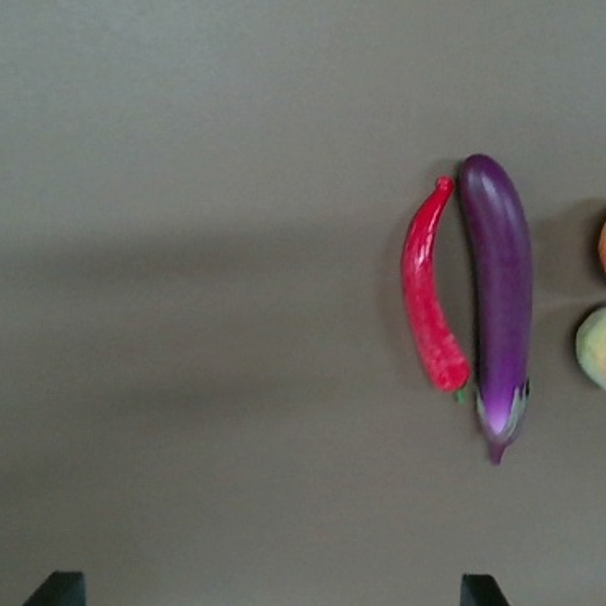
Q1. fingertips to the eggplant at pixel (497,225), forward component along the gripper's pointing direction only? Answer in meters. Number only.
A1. 0.293

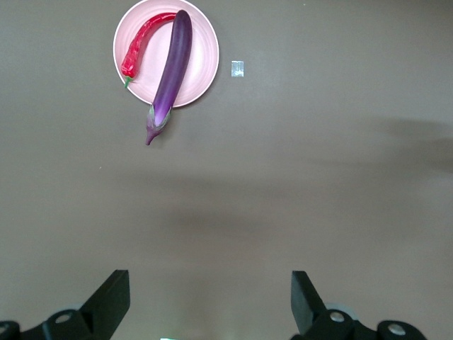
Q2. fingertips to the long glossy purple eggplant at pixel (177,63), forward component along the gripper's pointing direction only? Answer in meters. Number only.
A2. 0.352

